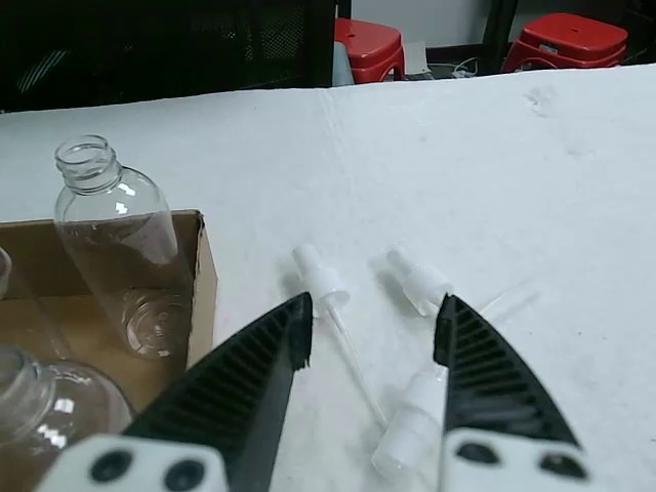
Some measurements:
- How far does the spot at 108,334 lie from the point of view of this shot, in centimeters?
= 24.8
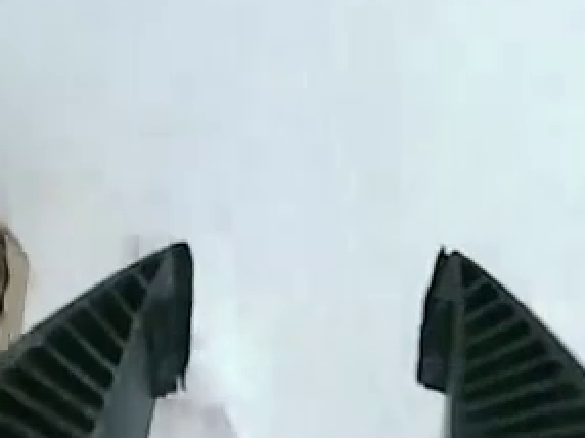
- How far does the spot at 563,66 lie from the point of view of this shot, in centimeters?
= 35.5
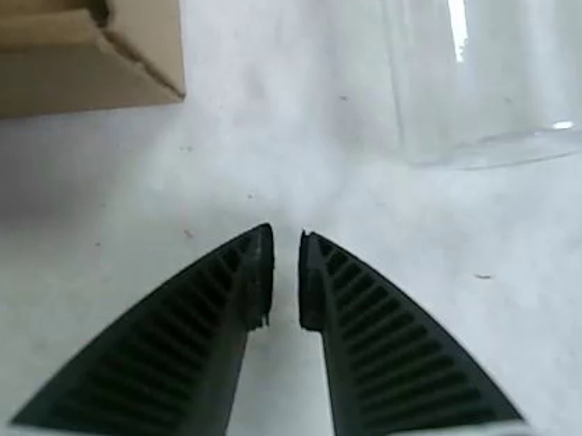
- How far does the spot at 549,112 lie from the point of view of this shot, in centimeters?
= 18.7
